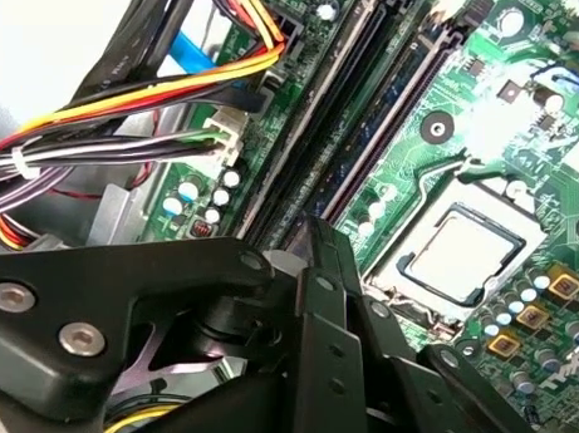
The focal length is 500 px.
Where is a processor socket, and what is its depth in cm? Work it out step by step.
Location: (469, 239)
Edges: (410, 301), (506, 197)
Size in pixels = sqrt((506 - 410)**2 + (301 - 197)**2) = 142 px
Physical size ~ 5.7 cm
Distance = focal length * physical size / size in pixels = 500 * 5.7 / 142 = 20.1 cm
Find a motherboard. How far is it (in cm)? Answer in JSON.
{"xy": [486, 132], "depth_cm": 17.7}
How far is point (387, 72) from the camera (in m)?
0.165
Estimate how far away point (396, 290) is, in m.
0.212
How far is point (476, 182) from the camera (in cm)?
18.4
